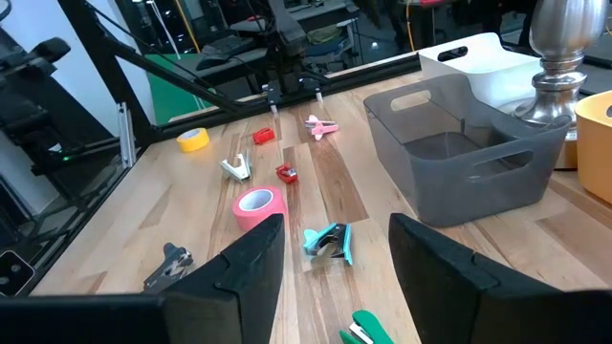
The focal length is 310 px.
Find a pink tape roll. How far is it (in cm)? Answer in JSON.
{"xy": [260, 204], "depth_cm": 38.4}
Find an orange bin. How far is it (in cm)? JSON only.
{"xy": [594, 111], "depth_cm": 27.2}
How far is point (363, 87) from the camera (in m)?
0.720
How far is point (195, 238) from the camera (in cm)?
37.8
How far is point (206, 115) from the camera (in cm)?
76.5
